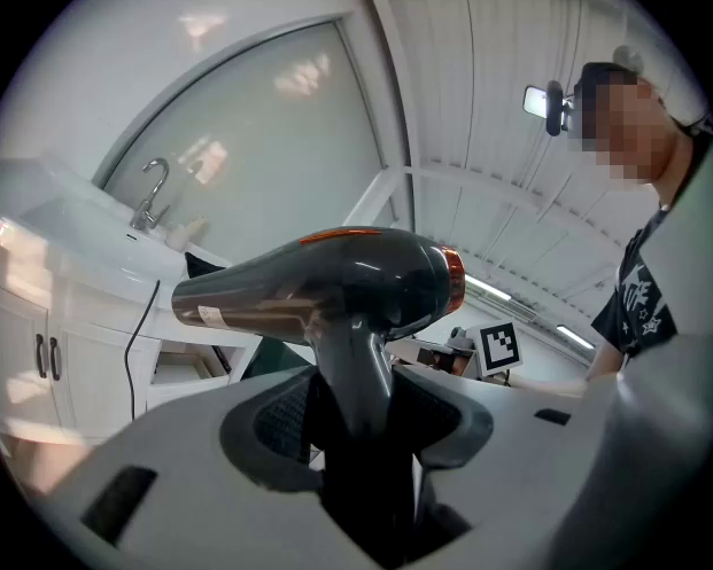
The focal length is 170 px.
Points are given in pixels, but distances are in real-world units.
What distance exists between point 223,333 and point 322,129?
1400mm

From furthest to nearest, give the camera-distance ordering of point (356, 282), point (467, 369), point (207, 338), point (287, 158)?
point (287, 158) > point (207, 338) > point (467, 369) > point (356, 282)

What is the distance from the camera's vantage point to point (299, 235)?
4.396 ft

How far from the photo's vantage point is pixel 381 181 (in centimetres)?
177.5

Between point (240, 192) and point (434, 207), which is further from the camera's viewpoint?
point (434, 207)

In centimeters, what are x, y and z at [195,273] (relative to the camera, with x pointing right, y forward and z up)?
(-60.8, 51.5, 4.1)

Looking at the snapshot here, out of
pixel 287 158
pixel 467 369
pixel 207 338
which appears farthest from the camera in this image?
pixel 287 158

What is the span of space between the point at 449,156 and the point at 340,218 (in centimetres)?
140.8

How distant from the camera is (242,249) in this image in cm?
96.7

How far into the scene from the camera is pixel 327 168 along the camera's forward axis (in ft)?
4.05

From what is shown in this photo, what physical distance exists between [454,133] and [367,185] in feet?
3.51

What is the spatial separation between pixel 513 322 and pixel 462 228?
2869mm

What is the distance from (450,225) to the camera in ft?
8.32

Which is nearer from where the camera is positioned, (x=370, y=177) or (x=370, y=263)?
(x=370, y=263)

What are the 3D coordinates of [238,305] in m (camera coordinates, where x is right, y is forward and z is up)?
(-0.080, 0.104, -0.014)

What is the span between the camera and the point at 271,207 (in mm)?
1006

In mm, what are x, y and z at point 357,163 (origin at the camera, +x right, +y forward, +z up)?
(14, 1499, 1200)

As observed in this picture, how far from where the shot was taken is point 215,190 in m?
0.66

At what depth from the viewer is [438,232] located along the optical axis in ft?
9.49

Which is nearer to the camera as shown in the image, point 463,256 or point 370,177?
point 370,177

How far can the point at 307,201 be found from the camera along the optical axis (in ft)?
4.07

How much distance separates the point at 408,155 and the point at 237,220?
6.201 ft

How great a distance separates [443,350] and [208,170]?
110.3 cm
